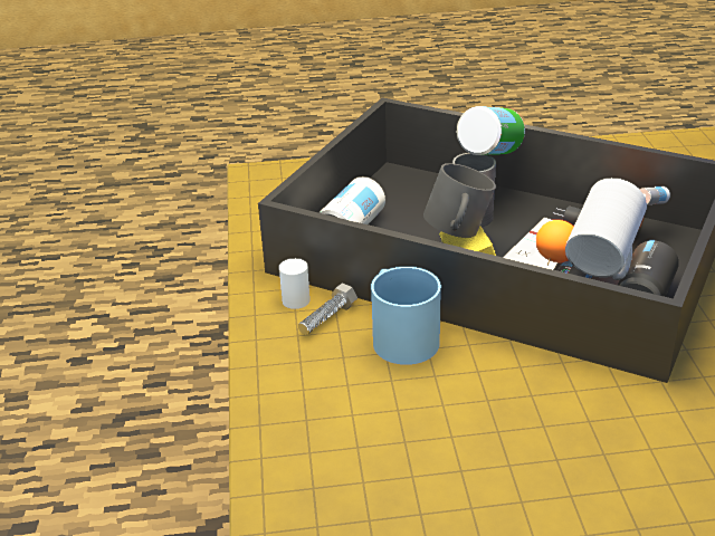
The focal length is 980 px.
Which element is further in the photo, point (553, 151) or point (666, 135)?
point (666, 135)

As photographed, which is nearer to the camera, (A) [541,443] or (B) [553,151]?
(A) [541,443]

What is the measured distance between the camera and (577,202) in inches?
63.01

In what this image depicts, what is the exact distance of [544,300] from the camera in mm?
1251

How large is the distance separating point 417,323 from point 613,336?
9.86 inches

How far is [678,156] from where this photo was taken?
1477mm

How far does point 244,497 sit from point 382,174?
757 mm

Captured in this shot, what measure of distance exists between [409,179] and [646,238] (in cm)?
41.7

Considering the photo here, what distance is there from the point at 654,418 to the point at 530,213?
19.37 inches

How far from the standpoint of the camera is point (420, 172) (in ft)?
5.595

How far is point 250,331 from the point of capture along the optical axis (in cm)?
134.9

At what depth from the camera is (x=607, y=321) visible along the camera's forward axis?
1.221 m

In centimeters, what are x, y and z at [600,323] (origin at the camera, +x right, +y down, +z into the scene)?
(30.8, 7.0, 122.7)

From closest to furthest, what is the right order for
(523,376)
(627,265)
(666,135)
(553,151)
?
(523,376), (627,265), (553,151), (666,135)

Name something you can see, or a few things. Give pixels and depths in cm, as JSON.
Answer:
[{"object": "can", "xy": [489, 131], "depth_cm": 147.7}, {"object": "mug", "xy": [611, 222], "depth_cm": 125.4}, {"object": "cylinder", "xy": [294, 284], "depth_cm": 136.3}]

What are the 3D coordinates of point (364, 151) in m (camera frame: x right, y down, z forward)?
(0.012, -0.197, 1.649)

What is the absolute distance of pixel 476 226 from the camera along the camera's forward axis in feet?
4.611

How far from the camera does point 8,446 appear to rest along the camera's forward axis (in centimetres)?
245.0
